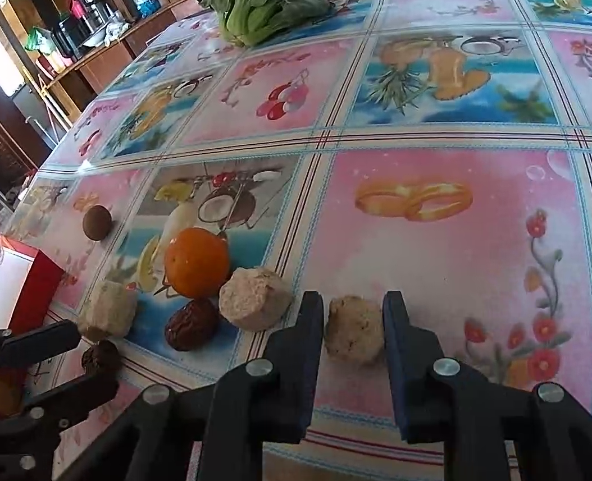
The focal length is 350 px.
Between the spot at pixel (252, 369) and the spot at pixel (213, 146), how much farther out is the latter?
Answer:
Around 15.5 cm, I think.
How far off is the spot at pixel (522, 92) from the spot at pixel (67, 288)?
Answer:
Close to 34.2 cm.
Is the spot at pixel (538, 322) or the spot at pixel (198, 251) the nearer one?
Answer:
The spot at pixel (538, 322) is nearer.
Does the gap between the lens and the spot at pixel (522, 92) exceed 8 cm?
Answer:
yes
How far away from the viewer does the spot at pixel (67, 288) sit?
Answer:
It's about 22.5 cm away.
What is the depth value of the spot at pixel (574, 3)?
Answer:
18.9 cm, roughly.
